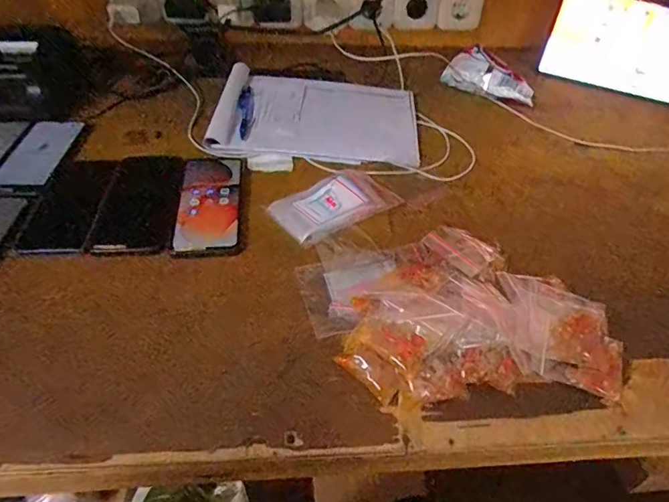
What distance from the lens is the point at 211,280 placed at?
1.770 ft

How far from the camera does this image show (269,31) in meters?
0.888

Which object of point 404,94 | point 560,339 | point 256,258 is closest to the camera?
point 560,339

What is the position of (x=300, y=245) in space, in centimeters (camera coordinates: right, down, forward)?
(-3.8, -0.7, 54.9)

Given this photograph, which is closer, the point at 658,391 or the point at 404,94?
the point at 658,391

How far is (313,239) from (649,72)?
2.350 feet

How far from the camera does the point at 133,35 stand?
0.882m

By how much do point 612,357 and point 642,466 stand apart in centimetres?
66.4

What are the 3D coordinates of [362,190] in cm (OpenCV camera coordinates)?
(3.6, -7.8, 61.2)

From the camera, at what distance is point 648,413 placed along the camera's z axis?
1.408 feet

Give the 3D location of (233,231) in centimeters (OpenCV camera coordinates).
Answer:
(-11.6, -2.2, 55.8)

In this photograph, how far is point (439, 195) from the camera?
0.636 m

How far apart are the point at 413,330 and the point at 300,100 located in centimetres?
46.8

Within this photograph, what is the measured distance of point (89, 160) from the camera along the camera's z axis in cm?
63.5

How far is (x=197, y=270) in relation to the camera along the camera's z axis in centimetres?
53.8

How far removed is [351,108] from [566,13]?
0.440 meters

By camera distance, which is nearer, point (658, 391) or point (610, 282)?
point (658, 391)

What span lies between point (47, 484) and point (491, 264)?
45.8cm

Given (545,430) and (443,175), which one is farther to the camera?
(443,175)

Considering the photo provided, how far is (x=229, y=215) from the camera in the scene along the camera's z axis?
22.48 inches

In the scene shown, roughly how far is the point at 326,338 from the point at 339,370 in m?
0.037

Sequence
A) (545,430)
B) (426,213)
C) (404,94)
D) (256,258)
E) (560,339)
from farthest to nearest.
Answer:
1. (404,94)
2. (426,213)
3. (256,258)
4. (560,339)
5. (545,430)

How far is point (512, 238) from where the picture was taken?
0.592 m
